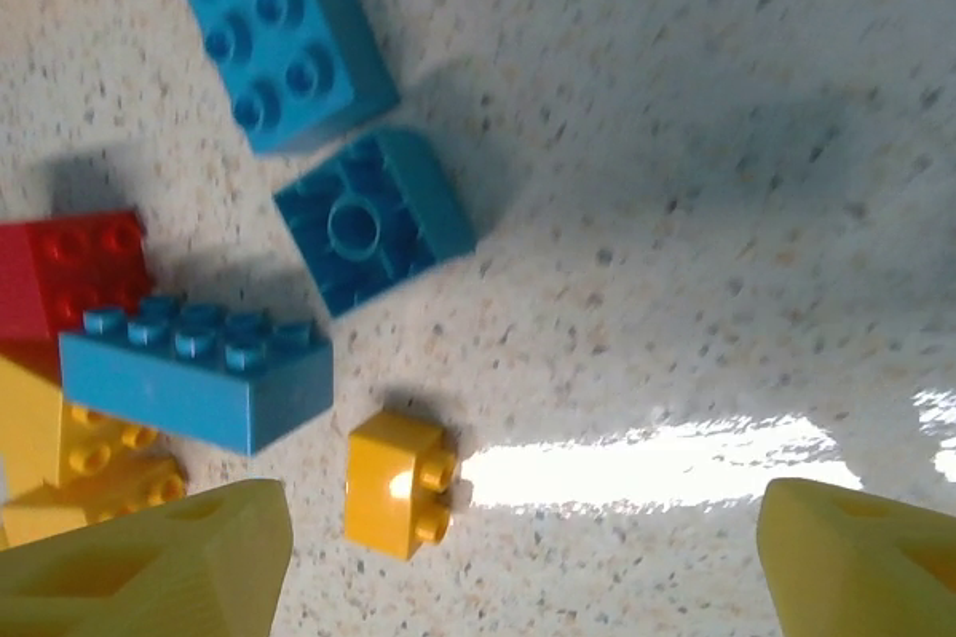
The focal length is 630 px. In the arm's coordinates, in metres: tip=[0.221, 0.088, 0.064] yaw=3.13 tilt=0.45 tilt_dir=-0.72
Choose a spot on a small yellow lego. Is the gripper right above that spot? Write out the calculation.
Small yellow lego: at (399, 482)
Spot straight below the gripper: (605, 388)
Error right in the picture: about -0.047 m
Error up in the picture: about -0.025 m
Picture right, in the arm's axes = (cos(yaw), sin(yaw)) = (cos(3.13), sin(3.13)) = (-1.000, 0.012)
Picture up, in the arm's axes = (-sin(yaw), cos(yaw)) = (-0.012, -1.000)
Move = error right * picture right + error up * picture up = -0.047 * (-1.000, 0.012) + (-0.025) * (-0.012, -1.000) = (0.047, 0.024) m
Target = tip + move = (0.221, 0.088) + (0.047, 0.024) = (0.268, 0.112) m
Length of the move = sqrt(0.047^2 + 0.024^2) = 0.053 m
Lined up (within 0.02 m)? 0.053 >= 0.02, so no
